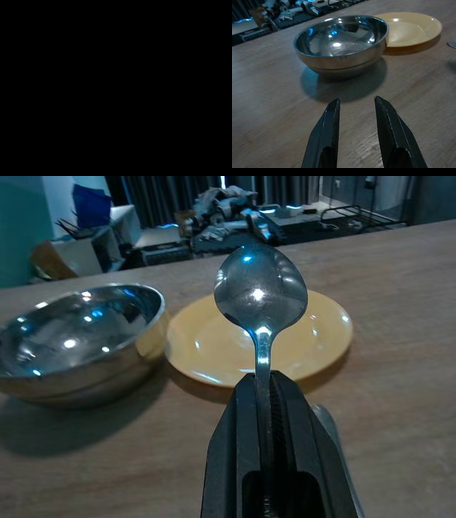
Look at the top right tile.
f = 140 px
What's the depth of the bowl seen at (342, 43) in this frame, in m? 0.281 m.
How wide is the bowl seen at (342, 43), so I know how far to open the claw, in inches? 5.2 in.
